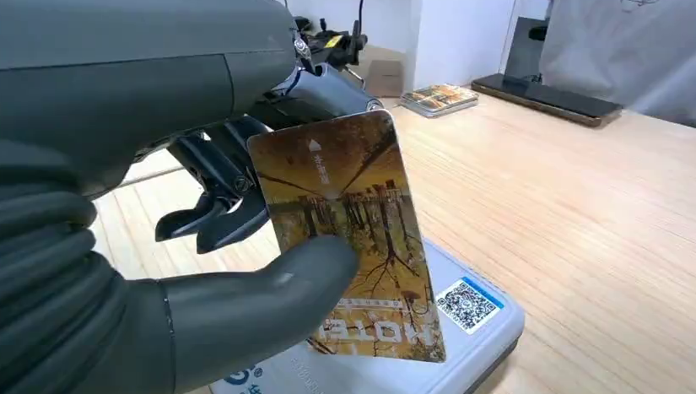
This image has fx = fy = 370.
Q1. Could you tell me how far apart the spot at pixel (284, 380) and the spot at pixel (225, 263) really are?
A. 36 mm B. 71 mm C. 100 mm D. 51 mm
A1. C

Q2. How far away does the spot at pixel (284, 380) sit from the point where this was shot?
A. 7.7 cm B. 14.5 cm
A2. B

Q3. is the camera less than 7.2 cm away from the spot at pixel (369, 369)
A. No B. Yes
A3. A

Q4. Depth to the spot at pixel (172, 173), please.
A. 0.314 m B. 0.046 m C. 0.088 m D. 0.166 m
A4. A

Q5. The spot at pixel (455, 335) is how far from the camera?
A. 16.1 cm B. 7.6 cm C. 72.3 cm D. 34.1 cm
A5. A

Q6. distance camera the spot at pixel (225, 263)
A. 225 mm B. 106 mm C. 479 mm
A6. A

